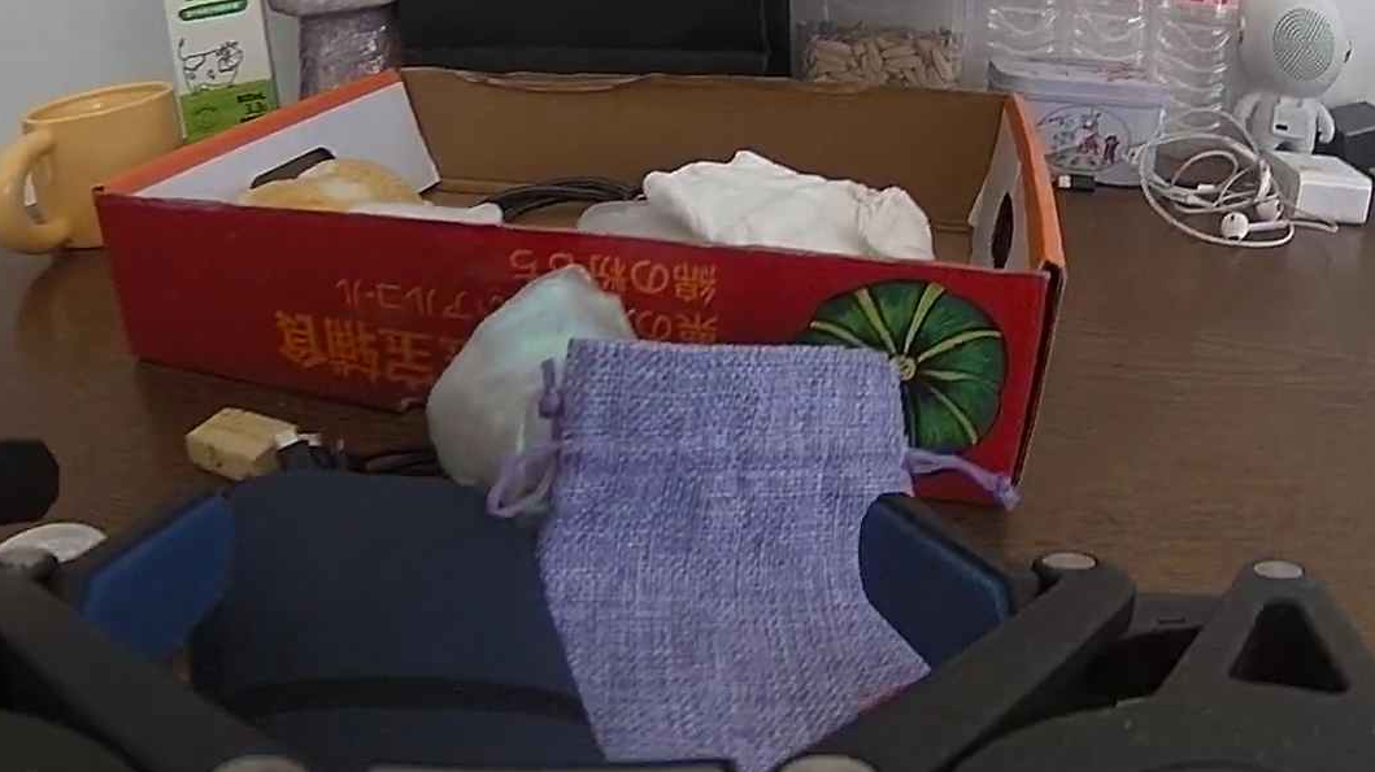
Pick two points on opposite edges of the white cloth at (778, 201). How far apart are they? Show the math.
Physical span ≈ 9.8 cm
Opposite edges: (644, 190), (925, 214)
Apparent span = sqrt((925 - 644)^2 + (214 - 190)^2) = 282 px
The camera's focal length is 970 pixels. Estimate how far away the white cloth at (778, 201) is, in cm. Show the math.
Depth = focal length * physical span / apparent span = 970 * 9.8 / 282 = 33.7 cm
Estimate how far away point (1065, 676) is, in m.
0.070
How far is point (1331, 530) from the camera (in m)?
0.203
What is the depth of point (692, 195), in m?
0.330
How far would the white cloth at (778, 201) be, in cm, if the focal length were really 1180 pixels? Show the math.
Depth = focal length * physical span / apparent span = 1180 * 9.8 / 282 = 41.0 cm
